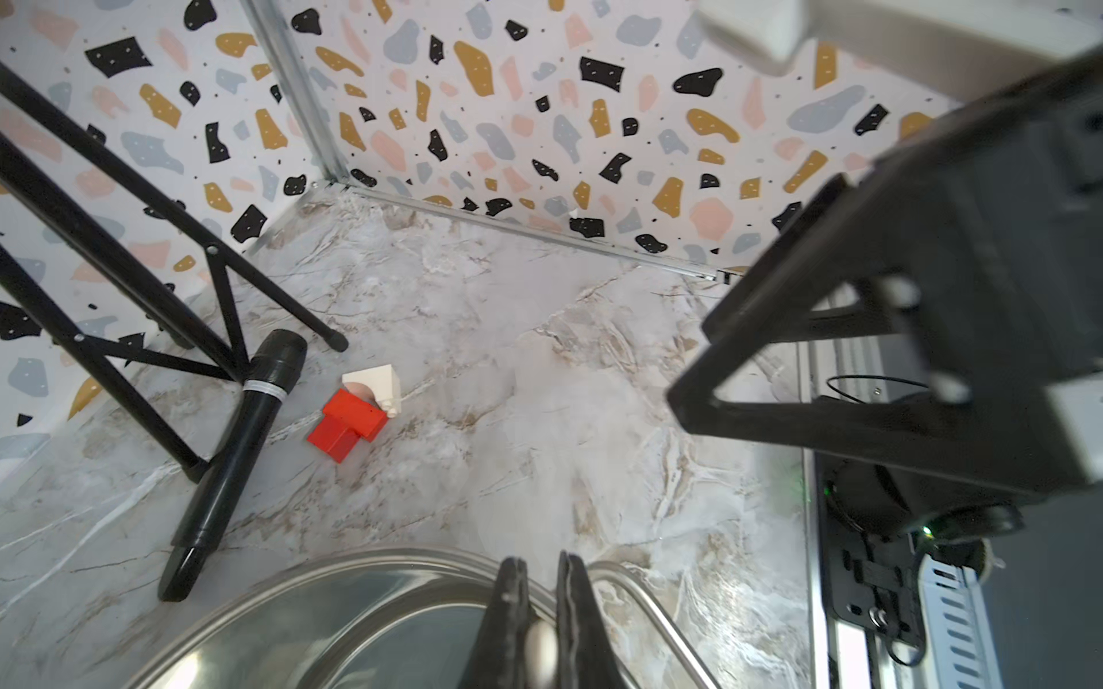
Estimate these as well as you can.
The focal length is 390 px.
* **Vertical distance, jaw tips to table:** 26.1 centimetres
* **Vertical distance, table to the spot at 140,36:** 20.0 centimetres
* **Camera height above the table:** 36.9 centimetres
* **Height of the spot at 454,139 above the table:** 6.2 centimetres
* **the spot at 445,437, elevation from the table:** 0.0 centimetres
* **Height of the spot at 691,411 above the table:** 26.0 centimetres
